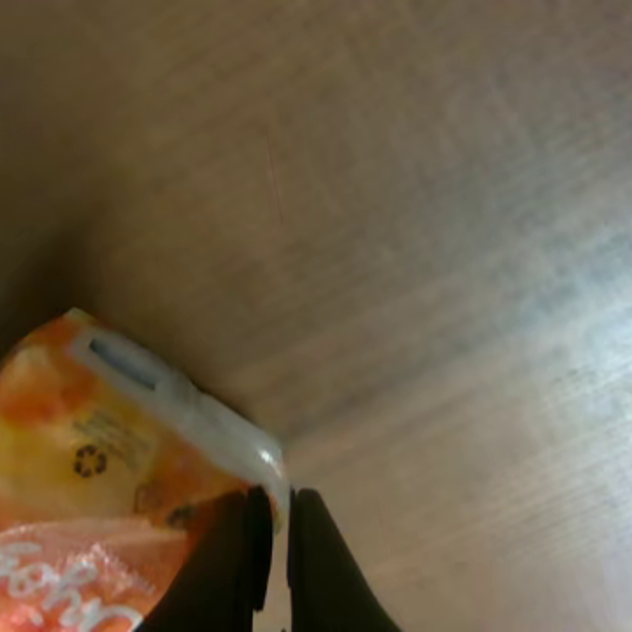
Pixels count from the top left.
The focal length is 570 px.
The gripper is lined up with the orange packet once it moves 0.040 m left and 0.004 m down.
